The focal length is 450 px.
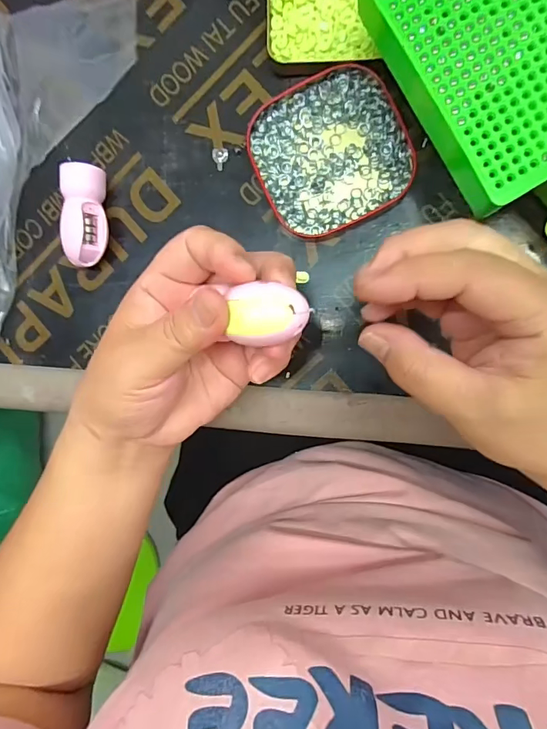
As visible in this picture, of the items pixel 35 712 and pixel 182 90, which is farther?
pixel 182 90

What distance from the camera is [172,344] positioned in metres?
0.206

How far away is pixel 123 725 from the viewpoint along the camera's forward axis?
179mm

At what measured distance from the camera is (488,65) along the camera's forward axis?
25.3 cm

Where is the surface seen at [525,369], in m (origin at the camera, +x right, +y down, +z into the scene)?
(0.105, 0.002, 0.186)

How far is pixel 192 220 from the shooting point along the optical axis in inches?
12.76

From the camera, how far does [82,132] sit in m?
0.333

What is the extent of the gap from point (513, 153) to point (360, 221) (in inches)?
3.76

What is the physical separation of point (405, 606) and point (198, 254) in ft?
0.643

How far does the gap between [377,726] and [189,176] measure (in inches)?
12.89

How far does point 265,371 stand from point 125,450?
0.319 feet

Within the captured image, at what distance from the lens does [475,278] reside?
0.180 metres

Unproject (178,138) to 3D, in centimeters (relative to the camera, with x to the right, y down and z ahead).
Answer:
(-6.9, -16.5, 32.4)

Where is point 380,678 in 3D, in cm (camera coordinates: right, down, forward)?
(4.3, 12.5, 17.8)

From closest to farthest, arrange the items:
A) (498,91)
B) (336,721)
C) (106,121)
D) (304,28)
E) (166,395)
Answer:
(336,721), (166,395), (498,91), (304,28), (106,121)

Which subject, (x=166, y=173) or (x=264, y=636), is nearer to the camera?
(x=264, y=636)

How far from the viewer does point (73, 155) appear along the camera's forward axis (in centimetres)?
33.9

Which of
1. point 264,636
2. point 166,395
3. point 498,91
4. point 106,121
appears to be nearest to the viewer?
point 264,636

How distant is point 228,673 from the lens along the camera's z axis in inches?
7.27

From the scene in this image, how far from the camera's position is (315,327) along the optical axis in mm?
317

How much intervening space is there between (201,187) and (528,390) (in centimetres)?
25.1

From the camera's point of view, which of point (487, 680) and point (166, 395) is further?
point (166, 395)

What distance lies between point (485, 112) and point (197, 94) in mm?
195
